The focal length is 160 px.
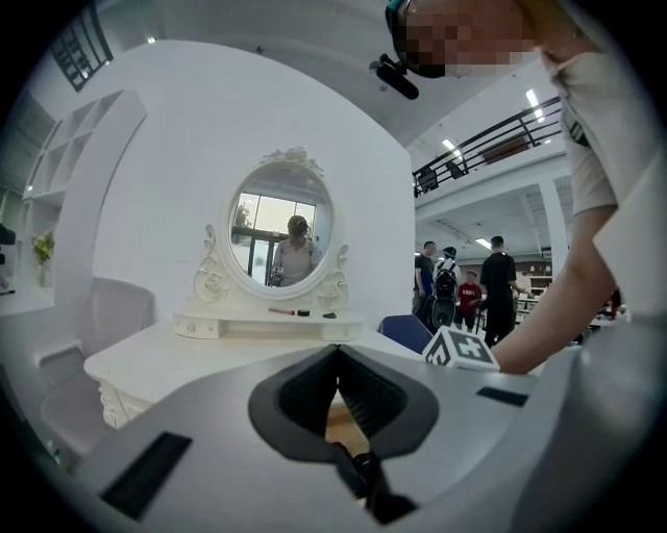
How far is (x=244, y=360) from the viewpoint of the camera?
1.174ft

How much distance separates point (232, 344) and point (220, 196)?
1.837 feet

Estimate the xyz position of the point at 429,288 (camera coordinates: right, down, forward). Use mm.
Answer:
(1500, 355, 2212)

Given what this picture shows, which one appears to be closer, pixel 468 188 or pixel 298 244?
pixel 298 244

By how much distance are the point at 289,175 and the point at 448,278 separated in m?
2.142

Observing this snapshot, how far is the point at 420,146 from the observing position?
357.8 centimetres

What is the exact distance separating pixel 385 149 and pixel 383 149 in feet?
0.064

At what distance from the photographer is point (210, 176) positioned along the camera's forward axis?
50.0 cm

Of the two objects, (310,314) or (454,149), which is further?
(454,149)

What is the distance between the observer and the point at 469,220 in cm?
264.9

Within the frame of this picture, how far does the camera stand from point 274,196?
2.074ft

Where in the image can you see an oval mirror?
(282, 224)

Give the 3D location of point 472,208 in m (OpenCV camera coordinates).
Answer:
(2.379, -0.986, 2.081)

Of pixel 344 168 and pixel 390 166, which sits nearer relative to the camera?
pixel 344 168

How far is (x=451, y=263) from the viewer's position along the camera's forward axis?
1.794 meters

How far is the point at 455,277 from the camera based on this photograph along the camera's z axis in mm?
1741

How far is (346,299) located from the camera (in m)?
0.709

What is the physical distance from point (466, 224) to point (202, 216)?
4337 millimetres
